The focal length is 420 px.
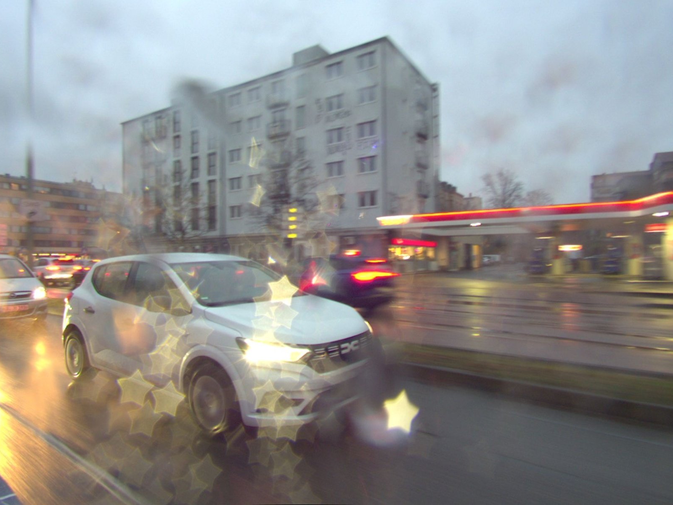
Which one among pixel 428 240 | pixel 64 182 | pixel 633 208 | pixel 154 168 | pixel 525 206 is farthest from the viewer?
pixel 154 168

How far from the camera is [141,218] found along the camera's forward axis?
42.2 meters

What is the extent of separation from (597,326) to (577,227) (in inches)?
1025

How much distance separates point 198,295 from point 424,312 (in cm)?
828

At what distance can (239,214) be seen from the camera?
4413 cm

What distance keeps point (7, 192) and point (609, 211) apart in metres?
28.7

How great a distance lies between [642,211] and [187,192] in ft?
113

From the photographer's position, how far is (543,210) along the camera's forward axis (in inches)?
1045

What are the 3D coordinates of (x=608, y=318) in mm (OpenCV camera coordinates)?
(19156, 4547, 31204)

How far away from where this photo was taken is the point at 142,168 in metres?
49.6

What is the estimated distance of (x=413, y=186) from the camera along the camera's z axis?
38502 mm

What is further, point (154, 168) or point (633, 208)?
point (154, 168)

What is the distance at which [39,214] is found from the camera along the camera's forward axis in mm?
13405

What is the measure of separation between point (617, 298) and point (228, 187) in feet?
112

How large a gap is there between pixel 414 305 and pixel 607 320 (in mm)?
23735

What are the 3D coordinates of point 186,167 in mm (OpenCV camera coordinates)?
(-16613, -9209, 45445)

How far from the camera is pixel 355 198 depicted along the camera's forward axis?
34.8 metres

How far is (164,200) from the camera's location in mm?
39464

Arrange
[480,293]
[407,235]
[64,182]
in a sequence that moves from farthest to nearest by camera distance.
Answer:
[407,235], [480,293], [64,182]

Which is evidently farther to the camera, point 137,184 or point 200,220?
point 137,184

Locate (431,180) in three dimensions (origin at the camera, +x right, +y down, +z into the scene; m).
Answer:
(9.50, -7.05, 43.06)

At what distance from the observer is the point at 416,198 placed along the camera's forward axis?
39184 millimetres

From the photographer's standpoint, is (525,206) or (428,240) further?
(428,240)
